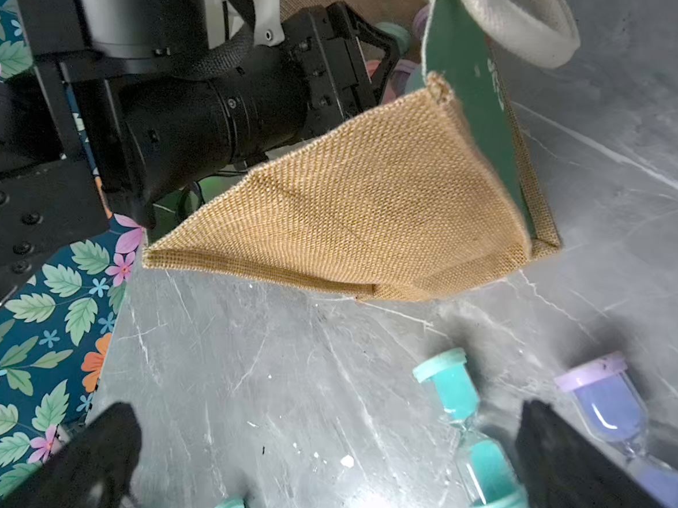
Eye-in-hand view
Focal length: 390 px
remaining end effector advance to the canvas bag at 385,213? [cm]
12.5 cm along the approach axis.
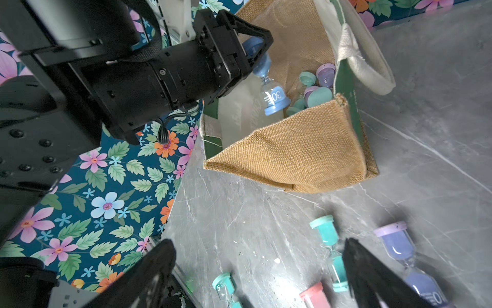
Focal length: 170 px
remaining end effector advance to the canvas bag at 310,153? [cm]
13.5 cm along the approach axis.
